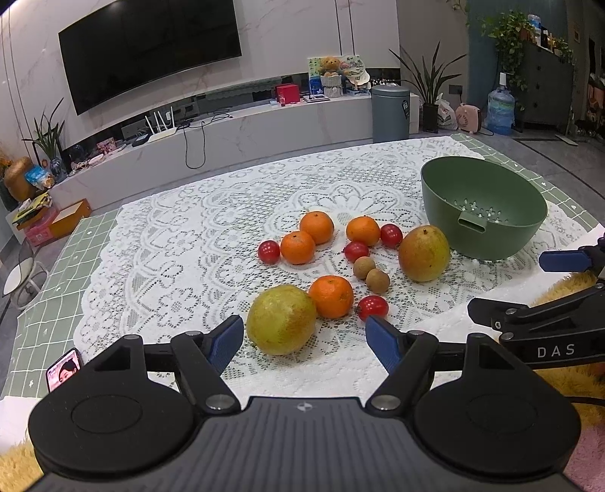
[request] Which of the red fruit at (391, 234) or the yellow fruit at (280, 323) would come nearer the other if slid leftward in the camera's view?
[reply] the red fruit
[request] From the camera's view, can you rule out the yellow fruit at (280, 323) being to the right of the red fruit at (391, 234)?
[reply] yes
